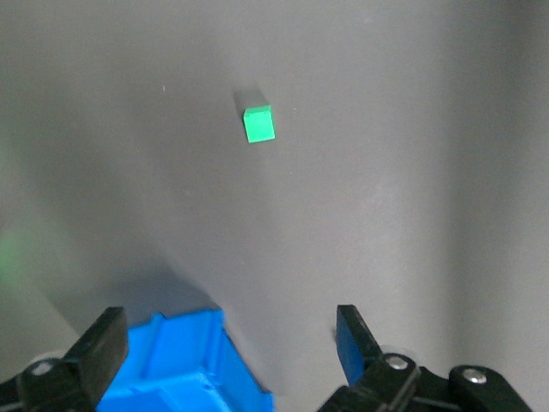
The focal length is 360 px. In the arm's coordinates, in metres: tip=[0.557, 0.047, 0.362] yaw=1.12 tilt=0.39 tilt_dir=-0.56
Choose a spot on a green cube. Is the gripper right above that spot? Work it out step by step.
Green cube: pixel (257, 118)
Going straight down, the gripper lands at: (257, 122)
Offset right in the picture: about 0.001 m
Offset up in the picture: about 0.006 m
Picture right, in the arm's axes = (cos(yaw), sin(yaw)) = (cos(1.12), sin(1.12)) = (0.436, 0.900)
Picture up, in the arm's axes = (-sin(yaw), cos(yaw)) = (-0.900, 0.436)
Move = offset right * picture right + offset up * picture up = 0.001 * (0.436, 0.900) + 0.006 * (-0.900, 0.436) = (-0.005, 0.004) m
Target = tip + move = (0.557, 0.047) + (-0.005, 0.004) = (0.552, 0.051) m
Distance to move = sqrt((-0.005)^2 + 0.004^2) = 0.006 m
Lined up (within 0.02 m)? 0.006 < 0.02, so yes
